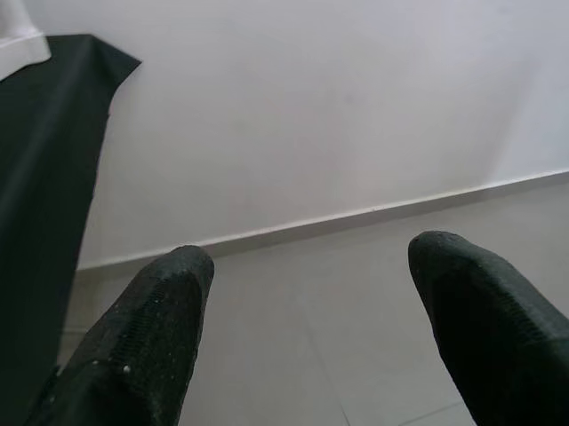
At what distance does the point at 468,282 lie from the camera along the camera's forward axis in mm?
74

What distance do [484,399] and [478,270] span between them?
2.5cm

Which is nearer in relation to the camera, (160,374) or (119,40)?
(160,374)

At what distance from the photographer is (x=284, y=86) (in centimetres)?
87.0

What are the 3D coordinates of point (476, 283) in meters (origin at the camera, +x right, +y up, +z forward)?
(0.037, -0.014, 0.071)

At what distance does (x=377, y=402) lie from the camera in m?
0.82

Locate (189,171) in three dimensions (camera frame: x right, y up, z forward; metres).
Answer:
(-0.252, 0.105, 0.939)

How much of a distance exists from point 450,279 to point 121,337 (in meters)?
0.07

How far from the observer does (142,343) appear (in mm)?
61

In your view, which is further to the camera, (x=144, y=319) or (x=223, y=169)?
(x=223, y=169)

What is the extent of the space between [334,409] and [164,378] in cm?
87.1

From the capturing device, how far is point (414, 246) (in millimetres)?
101

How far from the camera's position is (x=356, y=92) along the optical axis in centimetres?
92.2

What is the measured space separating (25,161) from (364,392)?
80.1 centimetres

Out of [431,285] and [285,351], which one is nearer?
[431,285]

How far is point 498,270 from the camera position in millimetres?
72

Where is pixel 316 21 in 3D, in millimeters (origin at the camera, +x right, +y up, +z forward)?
(64, 424, 804)

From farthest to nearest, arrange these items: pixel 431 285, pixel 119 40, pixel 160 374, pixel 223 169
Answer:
pixel 223 169, pixel 119 40, pixel 431 285, pixel 160 374

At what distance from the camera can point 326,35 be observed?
0.83m

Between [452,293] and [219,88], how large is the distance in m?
0.84

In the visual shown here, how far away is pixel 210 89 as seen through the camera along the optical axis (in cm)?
83.2

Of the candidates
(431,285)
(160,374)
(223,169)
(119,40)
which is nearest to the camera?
(160,374)

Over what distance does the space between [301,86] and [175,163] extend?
1.207ft
